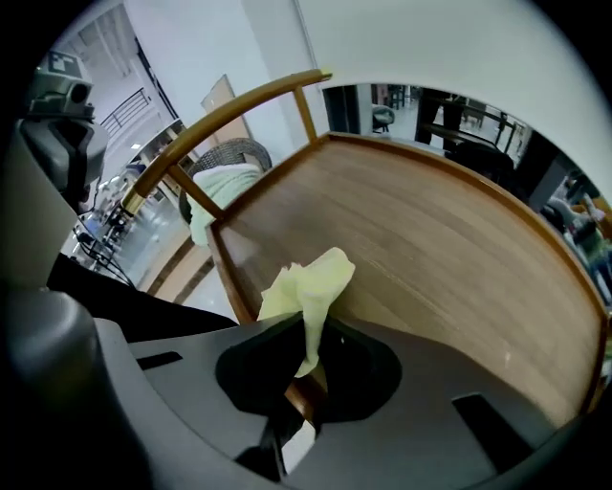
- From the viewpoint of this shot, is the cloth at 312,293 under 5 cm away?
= no
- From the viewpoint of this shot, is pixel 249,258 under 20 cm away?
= yes
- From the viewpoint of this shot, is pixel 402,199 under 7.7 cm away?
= no
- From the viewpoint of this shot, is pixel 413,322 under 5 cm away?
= no
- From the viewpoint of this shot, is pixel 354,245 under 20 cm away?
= yes
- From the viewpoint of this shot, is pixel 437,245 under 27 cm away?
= yes
